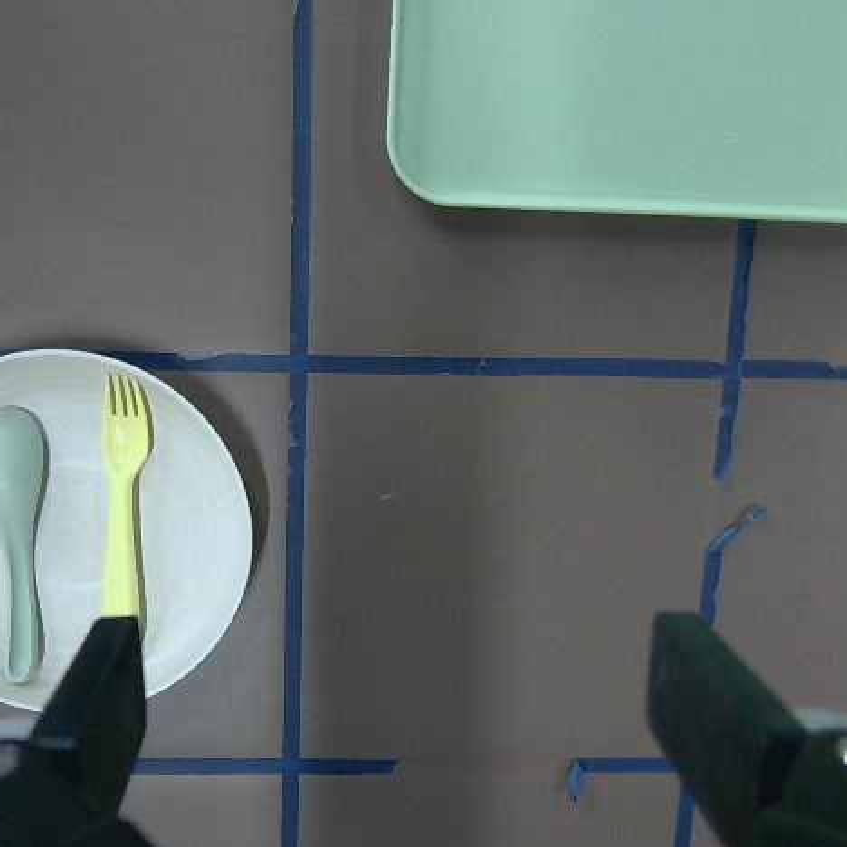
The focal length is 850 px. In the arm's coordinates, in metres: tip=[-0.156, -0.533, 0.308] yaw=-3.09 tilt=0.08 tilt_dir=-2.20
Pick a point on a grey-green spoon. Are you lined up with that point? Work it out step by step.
Grey-green spoon: pixel (11, 442)
Where the gripper would land: (339, 420)
Offset right in the picture ~ -0.177 m
Offset up in the picture ~ -0.006 m
Picture right, in the arm's axes = (cos(yaw), sin(yaw)) = (cos(-3.09), sin(-3.09)) = (-0.999, -0.052)
Picture up, in the arm's axes = (-sin(yaw), cos(yaw)) = (0.052, -0.999)
Move = offset right * picture right + offset up * picture up = -0.177 * (-0.999, -0.052) + (-0.006) * (0.052, -0.999) = (0.177, 0.015) m
Target = tip + move = (-0.156, -0.533) + (0.177, 0.015) = (0.021, -0.518) m
Length of the move = sqrt(0.177**2 + 0.015**2) = 0.178 m
Lined up (within 0.02 m)? 0.178 >= 0.02, so no
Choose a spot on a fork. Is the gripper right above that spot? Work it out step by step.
Fork: pixel (127, 438)
Where the gripper would land: (339, 420)
Offset right in the picture ~ -0.115 m
Offset up in the picture ~ -0.006 m
Picture right, in the arm's axes = (cos(yaw), sin(yaw)) = (cos(-3.09), sin(-3.09)) = (-0.999, -0.052)
Picture up, in the arm's axes = (-sin(yaw), cos(yaw)) = (0.052, -0.999)
Move = offset right * picture right + offset up * picture up = -0.115 * (-0.999, -0.052) + (-0.006) * (0.052, -0.999) = (0.115, 0.012) m
Target = tip + move = (-0.156, -0.533) + (0.115, 0.012) = (-0.041, -0.521) m
Length of the move = sqrt(0.115**2 + 0.012**2) = 0.116 m
Lined up (within 0.02 m)? 0.116 >= 0.02, so no
